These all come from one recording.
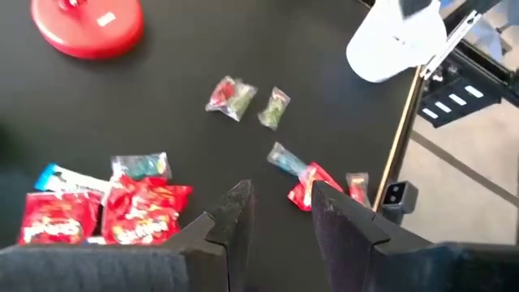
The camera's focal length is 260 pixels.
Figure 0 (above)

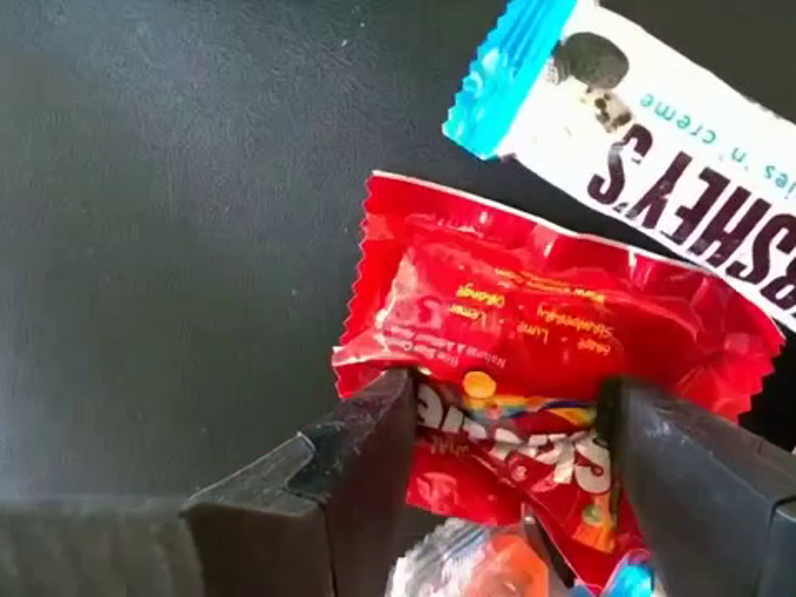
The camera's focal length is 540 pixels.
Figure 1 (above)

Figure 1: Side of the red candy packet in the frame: right.
